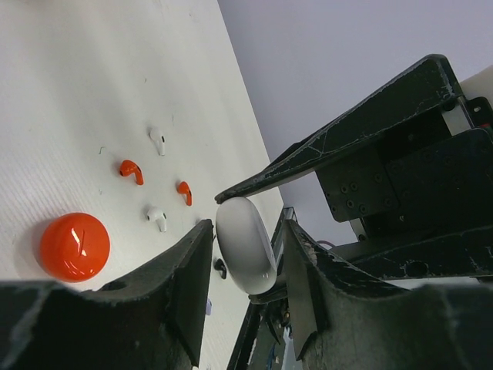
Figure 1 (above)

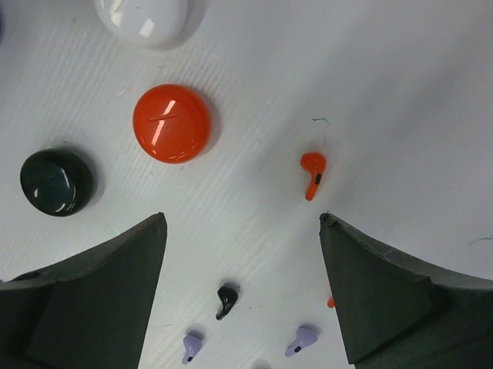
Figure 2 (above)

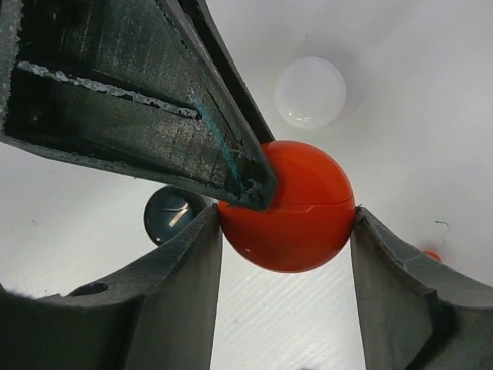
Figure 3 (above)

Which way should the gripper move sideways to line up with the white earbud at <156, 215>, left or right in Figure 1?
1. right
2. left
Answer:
2. left
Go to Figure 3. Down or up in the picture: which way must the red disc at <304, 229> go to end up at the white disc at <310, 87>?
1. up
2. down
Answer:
1. up
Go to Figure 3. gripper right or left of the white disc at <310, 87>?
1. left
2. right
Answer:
1. left
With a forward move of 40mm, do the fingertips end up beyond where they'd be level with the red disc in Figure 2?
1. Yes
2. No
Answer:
2. No
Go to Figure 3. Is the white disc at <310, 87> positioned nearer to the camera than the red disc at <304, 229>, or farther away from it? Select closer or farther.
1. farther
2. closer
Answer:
1. farther
